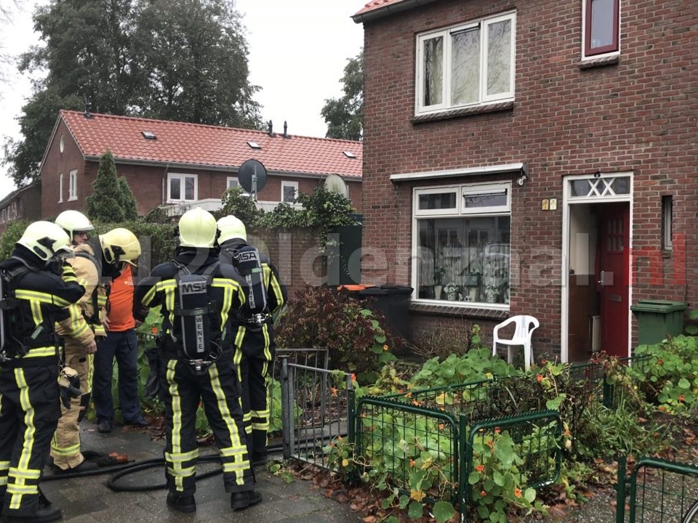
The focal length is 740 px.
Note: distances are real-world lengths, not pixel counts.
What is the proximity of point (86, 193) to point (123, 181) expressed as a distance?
4285 millimetres

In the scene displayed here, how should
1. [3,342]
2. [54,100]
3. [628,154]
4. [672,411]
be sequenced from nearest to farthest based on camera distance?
[3,342]
[672,411]
[628,154]
[54,100]

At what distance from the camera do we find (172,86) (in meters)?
43.3

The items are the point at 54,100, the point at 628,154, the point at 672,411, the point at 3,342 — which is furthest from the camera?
the point at 54,100

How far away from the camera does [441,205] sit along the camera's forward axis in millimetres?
11177

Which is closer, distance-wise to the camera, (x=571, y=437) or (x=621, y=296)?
(x=571, y=437)

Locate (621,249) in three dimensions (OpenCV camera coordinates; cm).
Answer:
(353, -16, 943)

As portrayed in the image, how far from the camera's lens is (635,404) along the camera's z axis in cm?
654

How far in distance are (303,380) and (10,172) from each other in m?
43.4

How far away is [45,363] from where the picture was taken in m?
5.12

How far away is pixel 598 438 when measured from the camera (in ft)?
18.9

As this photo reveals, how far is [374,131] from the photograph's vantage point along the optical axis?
1206 cm

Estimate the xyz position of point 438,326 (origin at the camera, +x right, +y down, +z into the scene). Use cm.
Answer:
(135, 98, 1105)

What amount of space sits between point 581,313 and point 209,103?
121ft

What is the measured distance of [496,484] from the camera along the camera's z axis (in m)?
4.42

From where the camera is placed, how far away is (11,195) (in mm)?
44802

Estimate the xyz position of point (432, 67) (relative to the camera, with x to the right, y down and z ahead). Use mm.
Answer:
(1297, -3001, 11338)

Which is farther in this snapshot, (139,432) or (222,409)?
(139,432)

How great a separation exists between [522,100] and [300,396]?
570 centimetres

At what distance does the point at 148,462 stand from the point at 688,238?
6.27 meters

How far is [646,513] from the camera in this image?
455cm

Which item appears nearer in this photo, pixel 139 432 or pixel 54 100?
pixel 139 432

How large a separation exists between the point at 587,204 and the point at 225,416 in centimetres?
624
